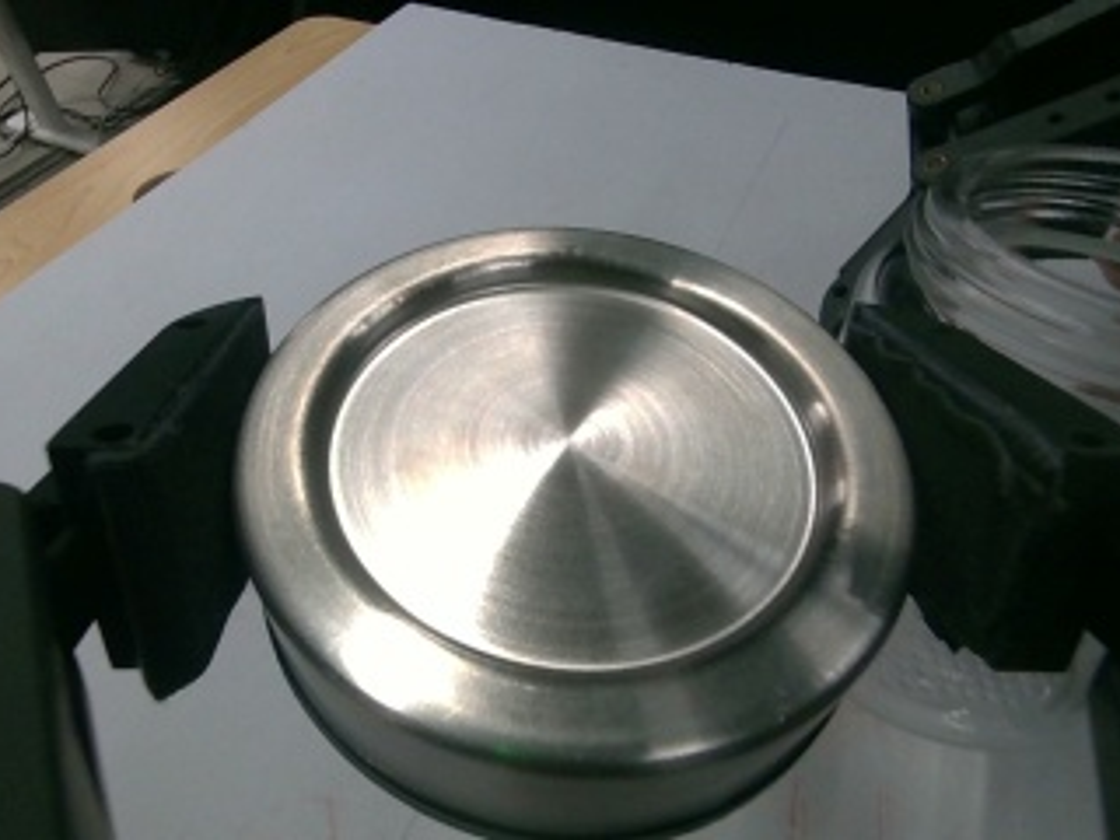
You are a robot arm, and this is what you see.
Let me know the depth of the round brushed-steel lid.
3.3 in

Any idea how wide the round brushed-steel lid is?
2.7 in

